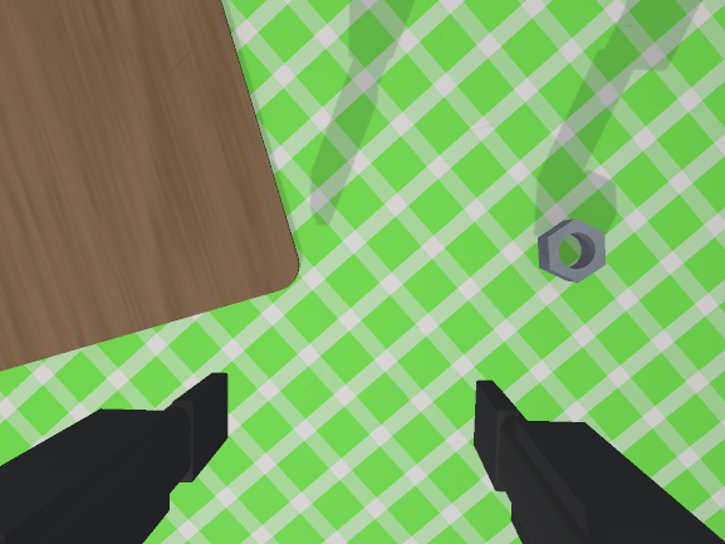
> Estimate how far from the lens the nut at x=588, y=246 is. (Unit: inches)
7.5 in.
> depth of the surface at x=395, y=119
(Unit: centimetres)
20.1 cm.
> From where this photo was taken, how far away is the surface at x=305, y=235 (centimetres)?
20.7 cm.
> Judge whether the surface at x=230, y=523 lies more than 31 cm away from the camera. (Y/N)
N.
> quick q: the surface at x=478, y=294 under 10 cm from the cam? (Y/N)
N.
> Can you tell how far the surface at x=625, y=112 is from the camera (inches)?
7.7 in.
